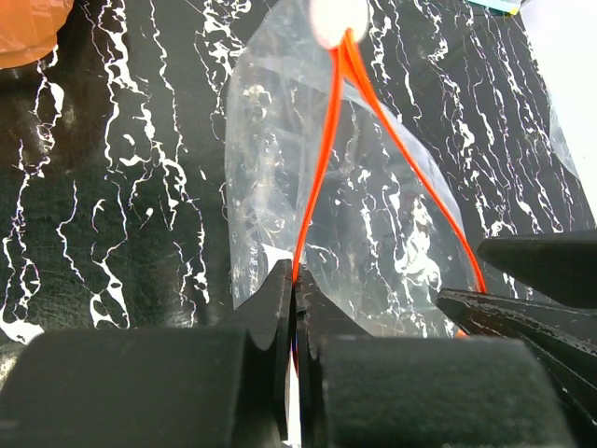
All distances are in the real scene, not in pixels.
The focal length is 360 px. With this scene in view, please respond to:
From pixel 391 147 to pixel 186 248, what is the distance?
0.910 ft

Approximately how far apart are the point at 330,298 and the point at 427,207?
378mm

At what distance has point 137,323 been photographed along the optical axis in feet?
0.93

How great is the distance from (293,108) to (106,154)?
0.633ft

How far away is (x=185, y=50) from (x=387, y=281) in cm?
31.6

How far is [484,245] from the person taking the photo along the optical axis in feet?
0.62

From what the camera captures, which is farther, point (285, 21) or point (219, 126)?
point (285, 21)

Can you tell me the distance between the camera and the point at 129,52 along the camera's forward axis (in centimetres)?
33.7

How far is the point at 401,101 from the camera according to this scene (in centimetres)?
48.0

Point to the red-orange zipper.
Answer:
[322,159]

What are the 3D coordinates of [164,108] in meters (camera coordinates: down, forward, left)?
(-0.111, 0.338, 0.126)

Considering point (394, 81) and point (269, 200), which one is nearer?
point (269, 200)

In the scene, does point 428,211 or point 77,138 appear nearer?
point 77,138

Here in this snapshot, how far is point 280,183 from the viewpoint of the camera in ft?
1.18

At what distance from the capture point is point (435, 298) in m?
0.41

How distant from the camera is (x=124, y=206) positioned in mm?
301

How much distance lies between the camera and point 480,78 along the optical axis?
0.57 meters

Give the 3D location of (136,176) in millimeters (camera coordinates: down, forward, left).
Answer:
(-43, 311, 140)
